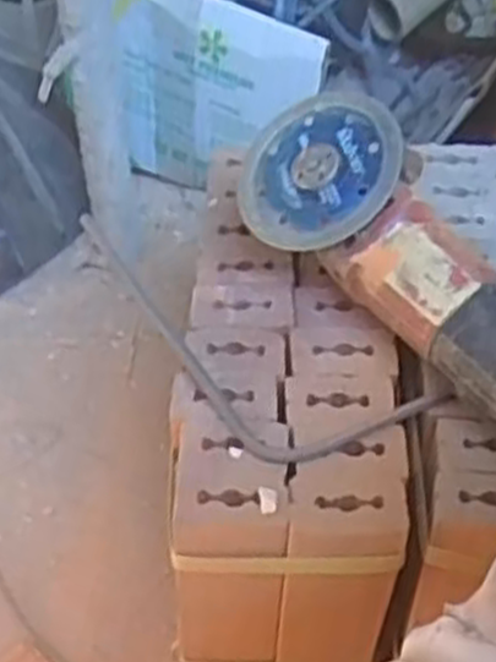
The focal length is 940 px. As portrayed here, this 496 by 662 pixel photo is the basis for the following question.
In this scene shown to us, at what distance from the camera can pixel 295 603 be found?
1.871ft

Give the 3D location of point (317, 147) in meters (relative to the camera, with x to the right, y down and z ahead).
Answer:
(0.040, -0.104, 0.576)

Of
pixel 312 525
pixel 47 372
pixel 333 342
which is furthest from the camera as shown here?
pixel 47 372

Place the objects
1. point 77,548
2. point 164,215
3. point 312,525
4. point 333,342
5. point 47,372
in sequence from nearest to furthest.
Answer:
1. point 312,525
2. point 333,342
3. point 77,548
4. point 47,372
5. point 164,215

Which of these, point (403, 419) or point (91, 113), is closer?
point (403, 419)

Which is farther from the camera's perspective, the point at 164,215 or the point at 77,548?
the point at 164,215

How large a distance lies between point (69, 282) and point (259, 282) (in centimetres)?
39.6

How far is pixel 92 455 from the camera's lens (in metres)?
0.809

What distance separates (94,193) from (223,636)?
0.500 m

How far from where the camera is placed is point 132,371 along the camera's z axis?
2.901ft

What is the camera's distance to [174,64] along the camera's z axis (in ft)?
3.139

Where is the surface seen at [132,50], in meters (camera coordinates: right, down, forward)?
(-0.113, -0.267, 0.977)

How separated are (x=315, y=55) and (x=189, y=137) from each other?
172 millimetres

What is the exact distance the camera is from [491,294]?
1.688 feet

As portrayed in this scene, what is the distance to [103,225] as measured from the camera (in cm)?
96.0

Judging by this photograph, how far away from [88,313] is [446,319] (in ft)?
1.600

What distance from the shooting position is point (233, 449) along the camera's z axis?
1.736ft

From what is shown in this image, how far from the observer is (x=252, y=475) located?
1.696 feet

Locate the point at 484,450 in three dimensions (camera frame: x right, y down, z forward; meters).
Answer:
(0.133, 0.068, 0.531)

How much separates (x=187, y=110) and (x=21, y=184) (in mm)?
183

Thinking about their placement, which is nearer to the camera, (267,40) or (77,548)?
(77,548)

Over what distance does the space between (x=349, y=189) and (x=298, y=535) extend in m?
0.200

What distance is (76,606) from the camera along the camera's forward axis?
70.4cm
